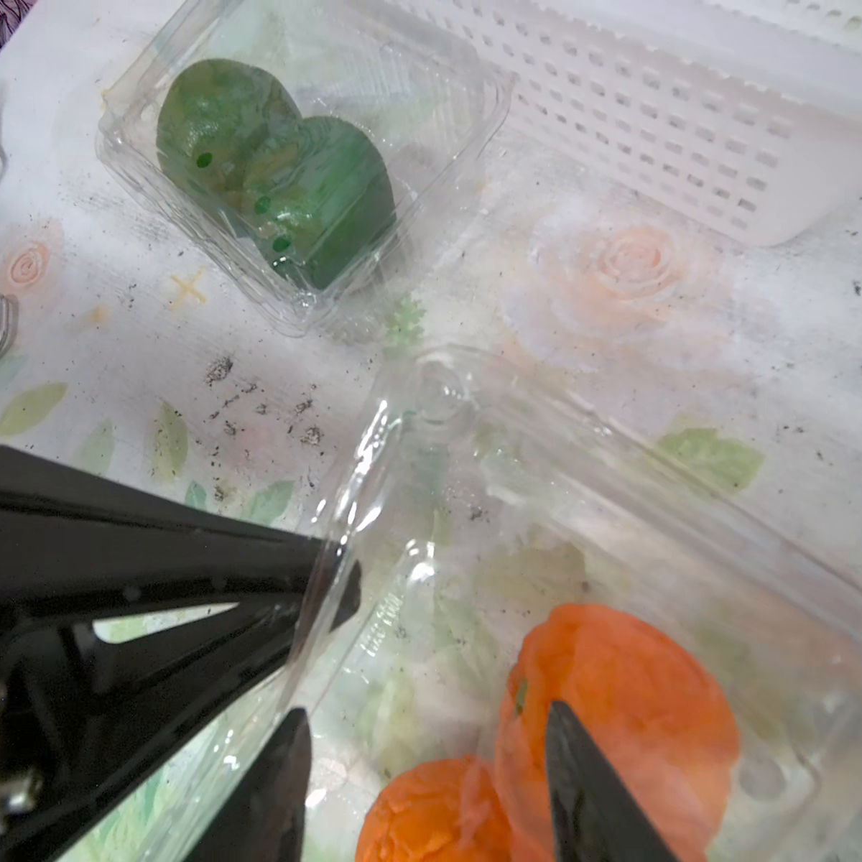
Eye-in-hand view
The distance between the camera and the container near (x=744, y=105) comes out to 5.8 inches.
In the gripper's forward direction, the gap from the tips to the orange near (x=437, y=818) measures 0.7 inches.
In the end effector frame, the vertical misalignment between the approach axis and the orange near (x=437, y=818) is 2.5 inches down.
In the photo, the container near (x=744, y=105) is found to the right of the gripper.
To point straight at the container near (x=744, y=105), the robot's hand shifts in its camera picture up.
